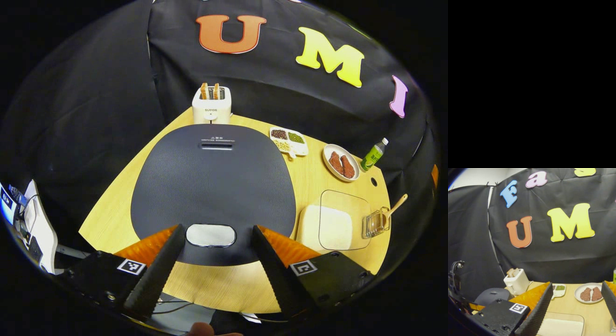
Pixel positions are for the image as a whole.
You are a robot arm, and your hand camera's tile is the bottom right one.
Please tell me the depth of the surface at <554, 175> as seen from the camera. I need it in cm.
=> approx. 67.3 cm
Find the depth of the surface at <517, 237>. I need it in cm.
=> approx. 98.2 cm
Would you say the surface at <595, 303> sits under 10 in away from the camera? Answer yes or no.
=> no
